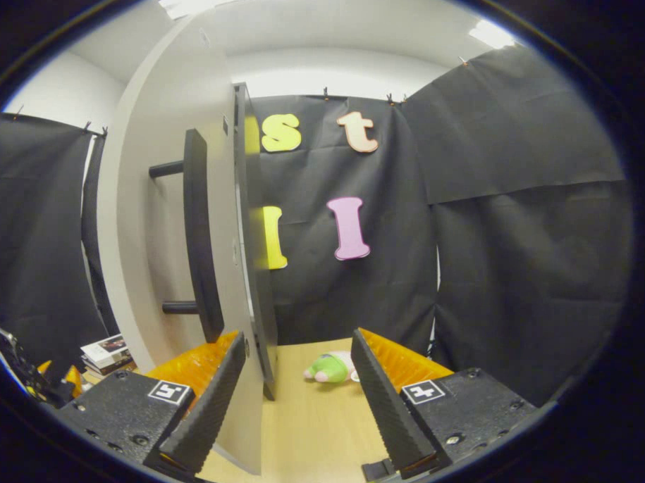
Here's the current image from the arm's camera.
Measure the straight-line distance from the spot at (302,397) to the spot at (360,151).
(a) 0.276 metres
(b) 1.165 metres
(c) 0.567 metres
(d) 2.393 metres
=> (b) 1.165 metres
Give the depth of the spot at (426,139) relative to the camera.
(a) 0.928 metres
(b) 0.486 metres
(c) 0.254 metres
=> (a) 0.928 metres
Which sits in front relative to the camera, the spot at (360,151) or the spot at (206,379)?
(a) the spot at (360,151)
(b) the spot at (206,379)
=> (b) the spot at (206,379)
